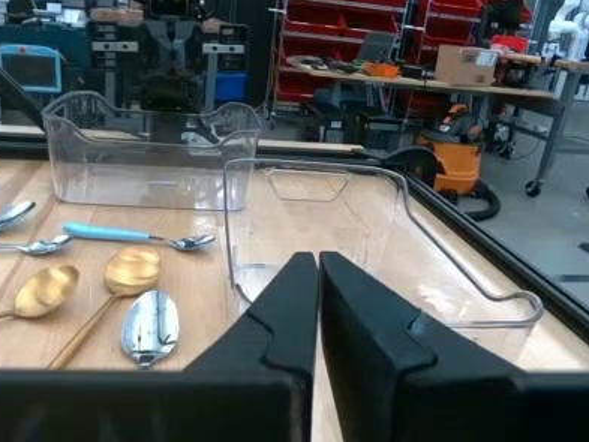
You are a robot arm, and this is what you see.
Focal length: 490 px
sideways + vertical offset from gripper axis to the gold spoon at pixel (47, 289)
left: 7.3 in, down: 6.0 in
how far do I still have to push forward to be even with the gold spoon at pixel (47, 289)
8.8 in
